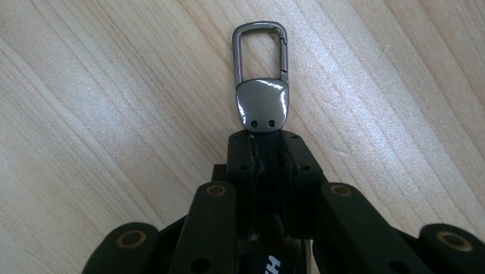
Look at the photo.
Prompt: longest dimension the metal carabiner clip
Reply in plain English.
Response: Physically, the metal carabiner clip is about 0.038 metres in length.

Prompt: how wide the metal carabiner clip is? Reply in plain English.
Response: Side to side, the width of the metal carabiner clip is about 0.019 metres.

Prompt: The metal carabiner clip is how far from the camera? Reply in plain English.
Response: The estimated depth of the metal carabiner clip from the camera is 0.081 metres.

